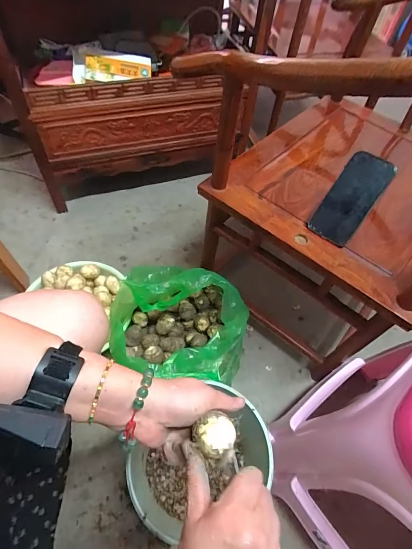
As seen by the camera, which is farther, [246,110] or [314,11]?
[314,11]

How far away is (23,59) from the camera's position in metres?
1.048

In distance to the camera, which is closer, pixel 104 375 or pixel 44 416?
pixel 44 416

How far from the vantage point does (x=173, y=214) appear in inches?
45.15

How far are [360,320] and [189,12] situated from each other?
0.955m

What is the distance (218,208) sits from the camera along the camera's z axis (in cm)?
64.1

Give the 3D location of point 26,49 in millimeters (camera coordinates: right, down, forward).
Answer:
(-569, -715, 1014)

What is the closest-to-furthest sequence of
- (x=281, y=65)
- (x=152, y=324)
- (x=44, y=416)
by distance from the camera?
(x=44, y=416)
(x=281, y=65)
(x=152, y=324)

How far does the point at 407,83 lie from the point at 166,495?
27.78 inches

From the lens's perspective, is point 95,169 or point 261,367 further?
point 95,169

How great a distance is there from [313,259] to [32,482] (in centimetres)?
57.0

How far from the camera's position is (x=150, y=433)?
0.309 meters

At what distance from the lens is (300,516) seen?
0.592 metres

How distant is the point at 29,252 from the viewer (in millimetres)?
993

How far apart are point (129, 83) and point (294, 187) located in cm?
55.5

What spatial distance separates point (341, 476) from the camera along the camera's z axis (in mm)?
466

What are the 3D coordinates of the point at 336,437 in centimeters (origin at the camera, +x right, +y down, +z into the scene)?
(19.7, 24.6, 48.2)

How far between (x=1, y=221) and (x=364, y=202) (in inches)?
43.40

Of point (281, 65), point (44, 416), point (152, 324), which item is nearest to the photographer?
point (44, 416)

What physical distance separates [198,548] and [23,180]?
1.299 m

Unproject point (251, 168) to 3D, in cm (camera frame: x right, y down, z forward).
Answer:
(10.0, -23.2, 69.6)

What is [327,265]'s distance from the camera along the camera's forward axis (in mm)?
550

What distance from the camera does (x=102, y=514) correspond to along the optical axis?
64.6 cm
